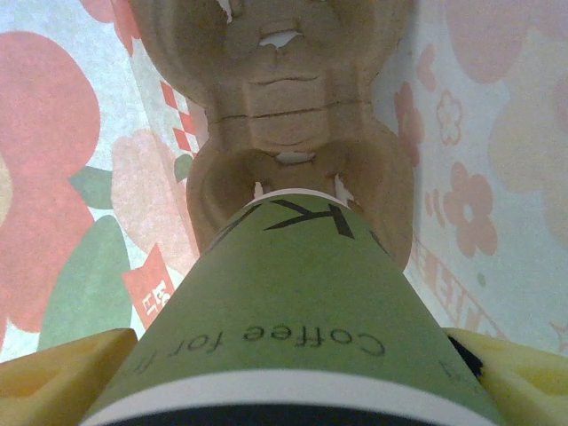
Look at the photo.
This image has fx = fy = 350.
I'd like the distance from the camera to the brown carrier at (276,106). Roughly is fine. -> Around 15 cm.
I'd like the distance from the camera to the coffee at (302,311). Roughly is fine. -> Around 6 cm.
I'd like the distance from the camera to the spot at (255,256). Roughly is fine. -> Around 8 cm.
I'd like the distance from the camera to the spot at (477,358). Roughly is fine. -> Around 7 cm.
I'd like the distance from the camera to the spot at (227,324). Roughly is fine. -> Around 6 cm.
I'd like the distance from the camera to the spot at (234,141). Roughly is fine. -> Around 16 cm.
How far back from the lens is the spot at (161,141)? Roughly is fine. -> The spot at (161,141) sits about 15 cm away.
